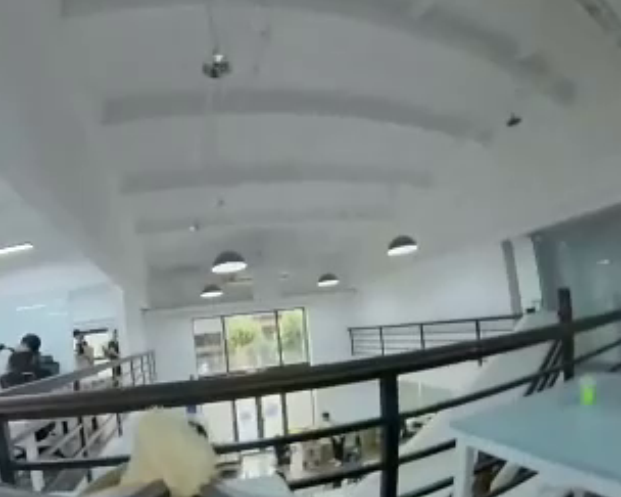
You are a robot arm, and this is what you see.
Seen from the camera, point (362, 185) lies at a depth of 5612 mm.
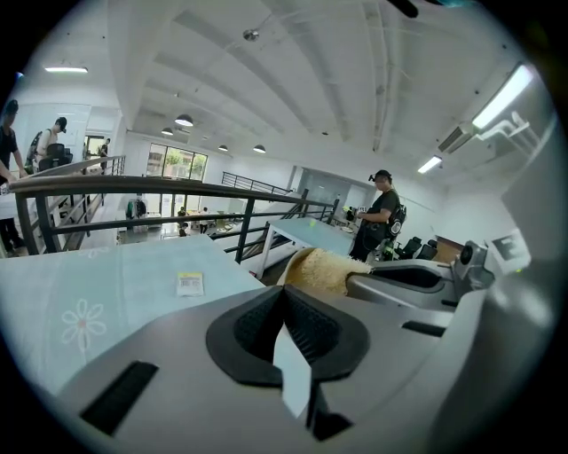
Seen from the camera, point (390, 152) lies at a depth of 3557 mm.
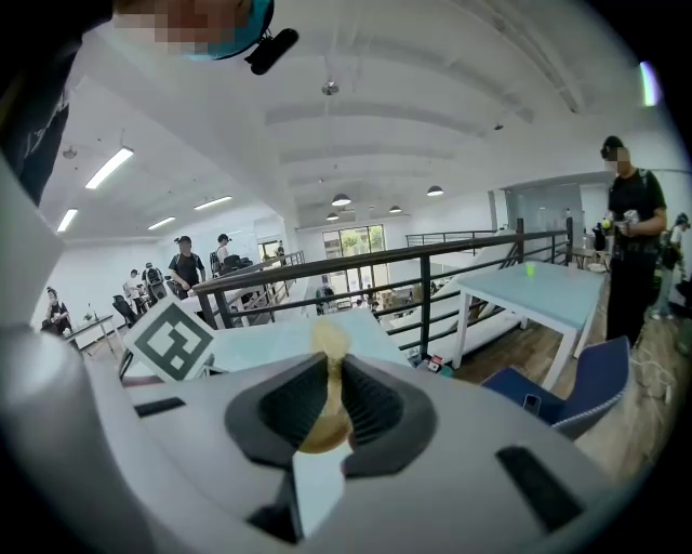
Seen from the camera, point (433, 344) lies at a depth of 1185 mm.
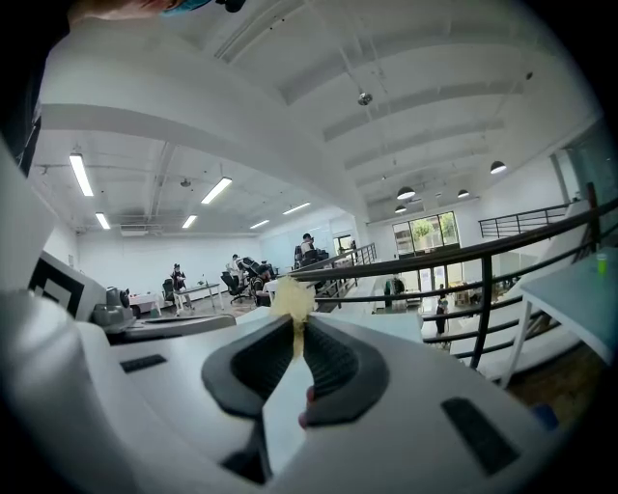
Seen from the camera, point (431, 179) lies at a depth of 4310 mm.
